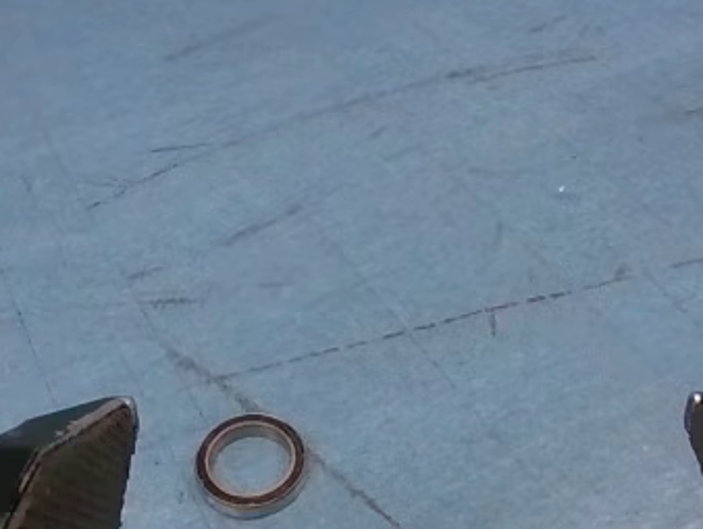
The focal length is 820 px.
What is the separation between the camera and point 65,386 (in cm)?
16.6

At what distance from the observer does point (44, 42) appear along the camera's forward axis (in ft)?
0.886

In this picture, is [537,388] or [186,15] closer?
[537,388]

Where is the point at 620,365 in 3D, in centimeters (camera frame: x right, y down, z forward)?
(5.5, 2.1, 16.8)

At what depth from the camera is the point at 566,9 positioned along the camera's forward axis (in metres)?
0.279

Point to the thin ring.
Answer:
(254, 465)

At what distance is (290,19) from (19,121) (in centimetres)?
9.4

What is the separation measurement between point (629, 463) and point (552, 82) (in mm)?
133

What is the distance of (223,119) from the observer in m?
0.236

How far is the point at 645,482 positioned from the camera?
147mm

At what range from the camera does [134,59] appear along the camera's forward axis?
0.262m

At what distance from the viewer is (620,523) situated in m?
0.140

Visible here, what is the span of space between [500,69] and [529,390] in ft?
0.404

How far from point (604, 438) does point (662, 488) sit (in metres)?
0.014

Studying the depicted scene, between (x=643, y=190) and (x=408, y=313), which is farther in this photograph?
(x=643, y=190)

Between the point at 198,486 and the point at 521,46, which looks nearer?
the point at 198,486

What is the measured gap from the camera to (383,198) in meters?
0.209

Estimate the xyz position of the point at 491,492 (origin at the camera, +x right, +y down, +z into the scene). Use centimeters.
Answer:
(2.5, 4.2, 14.5)
